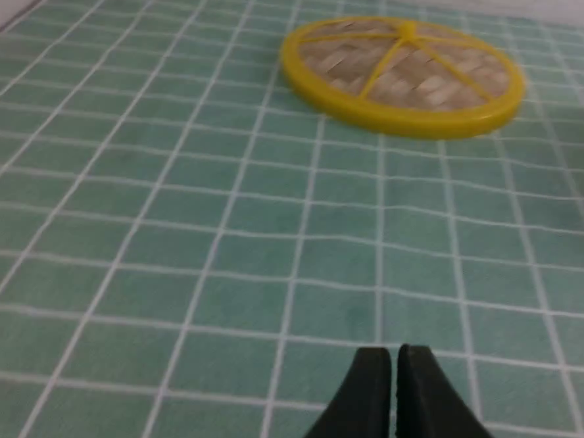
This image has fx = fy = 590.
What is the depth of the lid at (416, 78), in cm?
51.6
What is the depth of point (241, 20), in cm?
61.9
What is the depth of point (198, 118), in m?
0.46
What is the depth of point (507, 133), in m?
0.50
